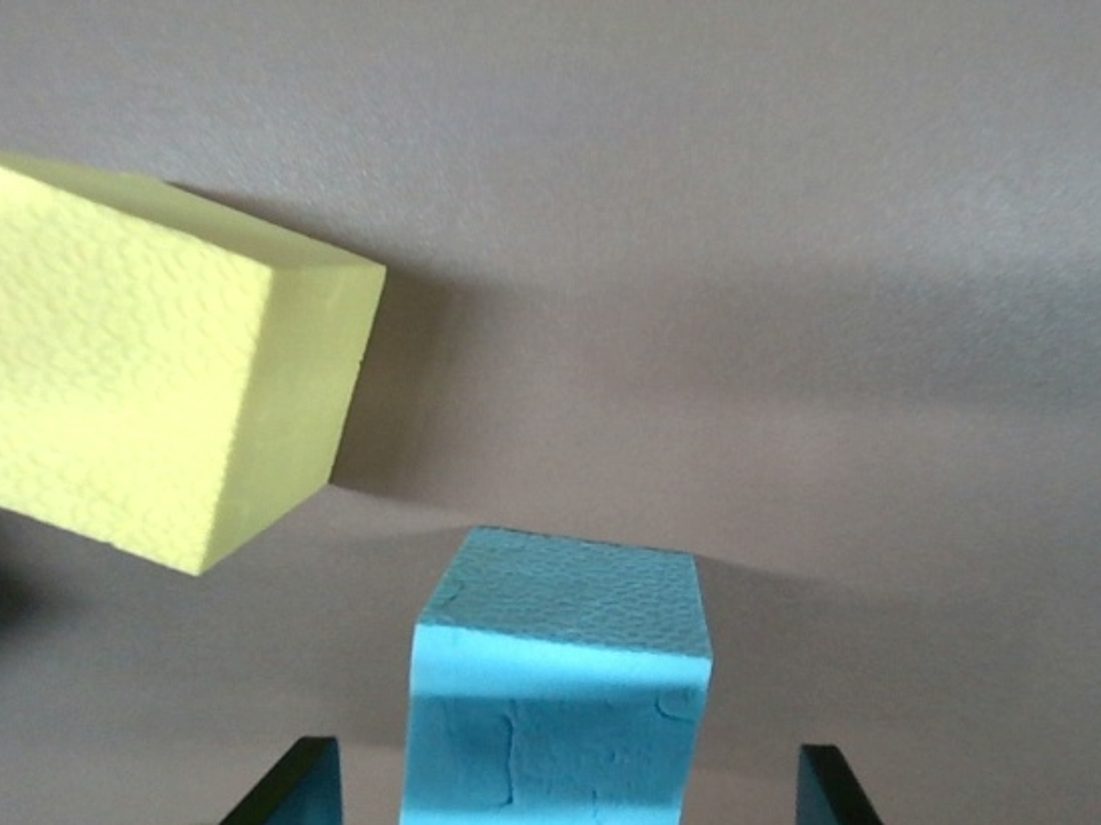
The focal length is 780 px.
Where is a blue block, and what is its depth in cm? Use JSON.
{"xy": [561, 651], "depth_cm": 15.1}
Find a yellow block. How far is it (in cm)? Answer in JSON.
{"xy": [167, 342], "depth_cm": 13.4}
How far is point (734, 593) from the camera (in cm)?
21.1
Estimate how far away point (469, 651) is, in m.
0.152
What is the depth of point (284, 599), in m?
0.216
